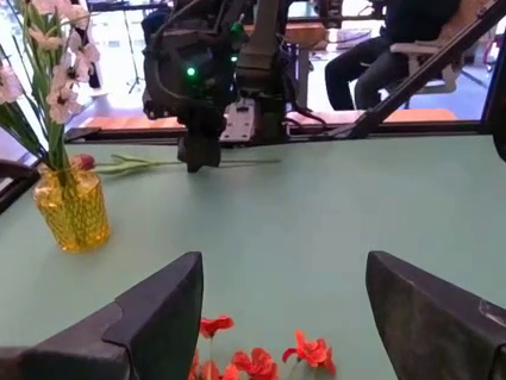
(1) What length does the vase at pixel (69, 199) have? Use centimetres. Return JSON.
Solution: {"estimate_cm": 9.6}
(2) Is the vase at pixel (69, 199) small enough across to fit a 3 cm opening? Return JSON.
Solution: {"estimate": false}
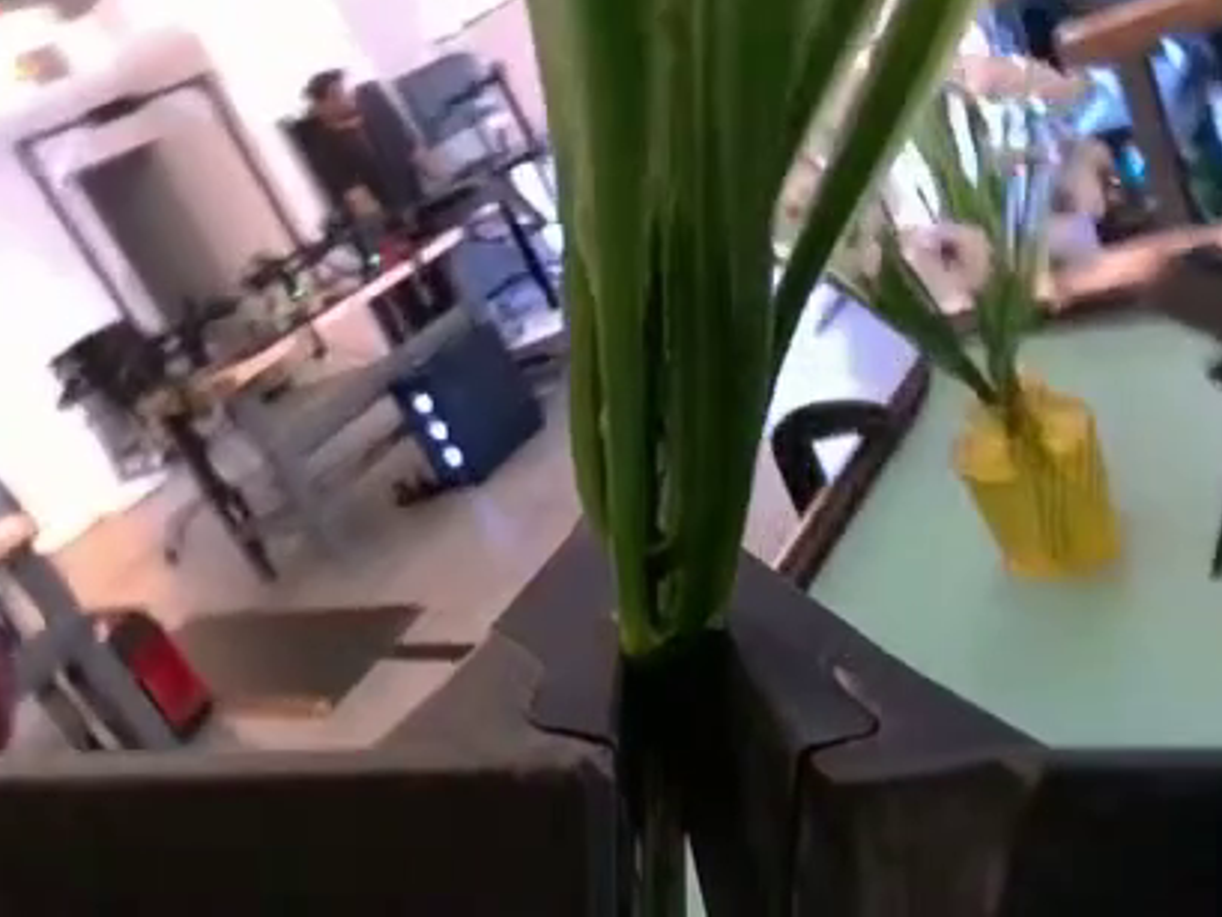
(3) What length does the yellow vase at pixel (1029, 464) have? Use centimetres. Return JSON.
Solution: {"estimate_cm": 9.3}
(4) Is the yellow vase at pixel (1029, 464) small enough across to fit a 3 cm opening? Return JSON.
Solution: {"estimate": false}
